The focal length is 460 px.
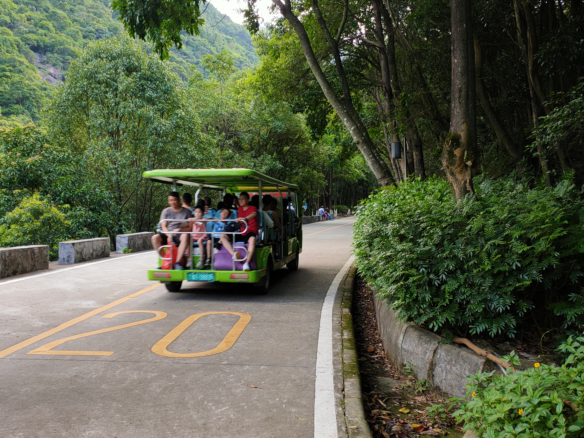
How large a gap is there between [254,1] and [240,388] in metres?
10.4

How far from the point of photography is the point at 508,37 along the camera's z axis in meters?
10.7

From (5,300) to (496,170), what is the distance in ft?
36.1

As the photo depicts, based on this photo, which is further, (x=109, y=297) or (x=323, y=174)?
(x=323, y=174)

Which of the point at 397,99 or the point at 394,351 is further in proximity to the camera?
the point at 397,99

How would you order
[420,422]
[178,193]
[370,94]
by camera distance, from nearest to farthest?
[420,422]
[178,193]
[370,94]

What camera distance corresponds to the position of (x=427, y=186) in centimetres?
745

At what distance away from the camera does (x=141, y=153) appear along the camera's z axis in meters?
20.1

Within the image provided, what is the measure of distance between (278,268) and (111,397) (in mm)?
6958

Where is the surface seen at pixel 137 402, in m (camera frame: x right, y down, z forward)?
(-1.25, 1.48, 3.66)

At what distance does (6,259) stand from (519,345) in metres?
9.60

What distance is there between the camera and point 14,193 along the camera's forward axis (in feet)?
50.3

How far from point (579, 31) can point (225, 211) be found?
7.12 m

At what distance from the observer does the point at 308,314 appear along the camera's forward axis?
6.86m

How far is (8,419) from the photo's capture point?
332 centimetres

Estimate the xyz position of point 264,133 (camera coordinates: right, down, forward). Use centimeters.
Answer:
(-193, -600, 3229)

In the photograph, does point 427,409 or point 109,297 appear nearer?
point 427,409

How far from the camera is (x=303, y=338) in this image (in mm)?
5634

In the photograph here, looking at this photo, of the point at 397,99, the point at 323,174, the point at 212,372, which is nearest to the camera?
the point at 212,372

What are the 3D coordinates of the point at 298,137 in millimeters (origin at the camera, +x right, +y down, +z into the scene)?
(431, -5966, 33747)

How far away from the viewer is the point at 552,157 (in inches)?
412

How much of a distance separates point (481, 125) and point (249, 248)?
27.5 ft

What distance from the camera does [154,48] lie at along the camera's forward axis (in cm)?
1037
